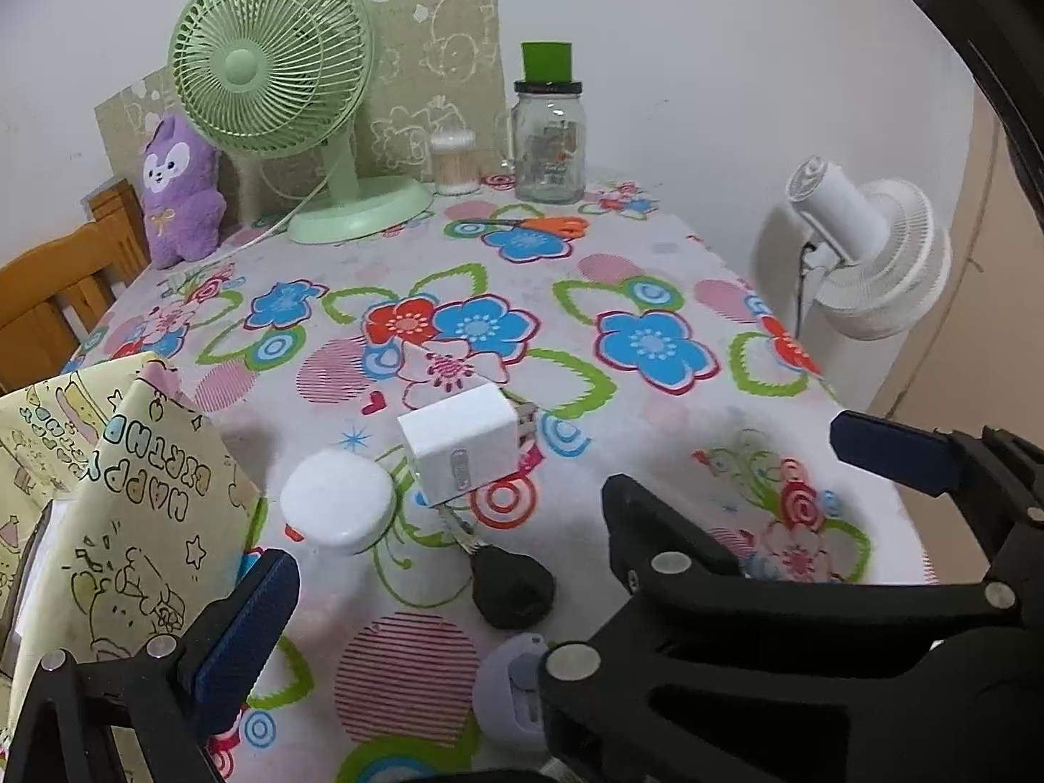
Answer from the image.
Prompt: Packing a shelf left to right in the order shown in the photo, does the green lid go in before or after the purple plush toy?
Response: After

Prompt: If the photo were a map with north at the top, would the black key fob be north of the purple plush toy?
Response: No

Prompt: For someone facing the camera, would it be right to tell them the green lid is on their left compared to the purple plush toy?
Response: Yes

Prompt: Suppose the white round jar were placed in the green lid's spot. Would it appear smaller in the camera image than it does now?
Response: Yes

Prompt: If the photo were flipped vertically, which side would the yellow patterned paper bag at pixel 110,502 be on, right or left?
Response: Left

